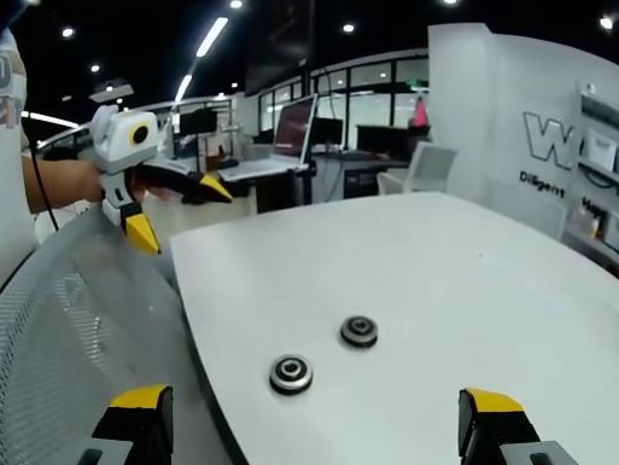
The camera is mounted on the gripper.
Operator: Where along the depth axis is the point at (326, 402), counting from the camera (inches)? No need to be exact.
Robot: The point at (326, 402) sits about 8in away.
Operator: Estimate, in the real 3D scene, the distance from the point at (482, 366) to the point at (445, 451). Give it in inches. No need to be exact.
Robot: 5in
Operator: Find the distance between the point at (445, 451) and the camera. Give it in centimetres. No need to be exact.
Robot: About 14cm.
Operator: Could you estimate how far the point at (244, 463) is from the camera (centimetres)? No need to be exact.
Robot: 15cm or so.
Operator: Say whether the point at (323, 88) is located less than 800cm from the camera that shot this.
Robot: yes
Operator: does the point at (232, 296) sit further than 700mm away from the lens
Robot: no
